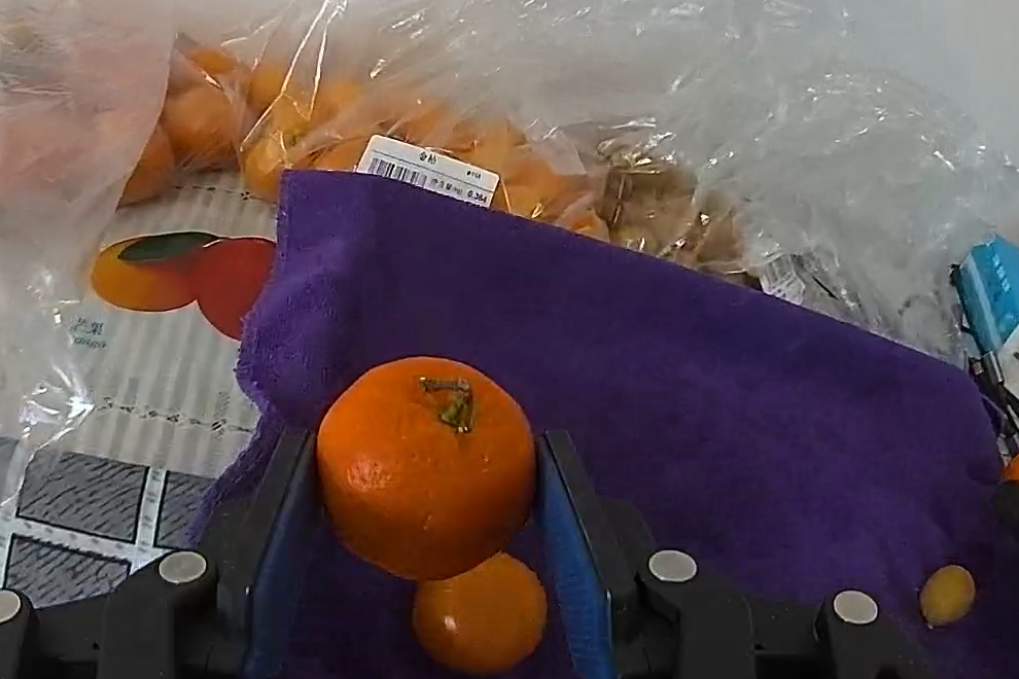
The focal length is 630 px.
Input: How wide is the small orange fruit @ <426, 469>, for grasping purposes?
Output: Close to 3.8 cm.
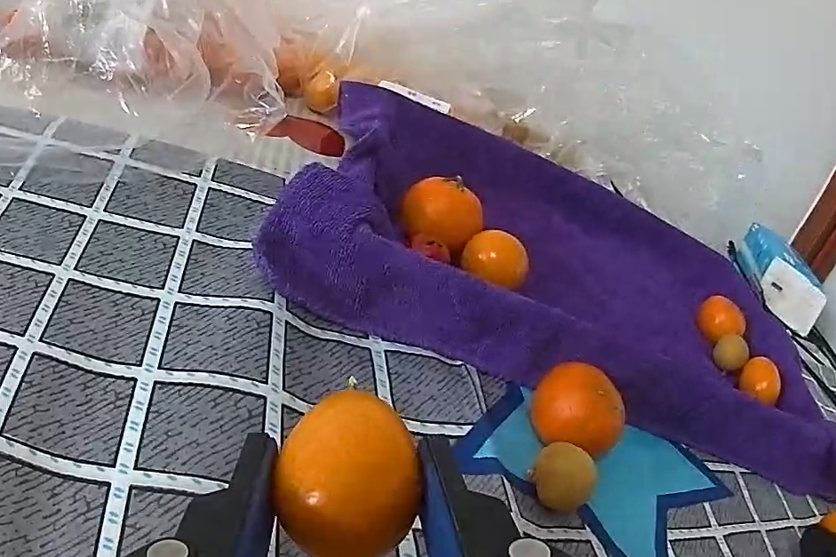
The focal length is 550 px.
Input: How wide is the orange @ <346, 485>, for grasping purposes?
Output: Close to 3.2 cm.
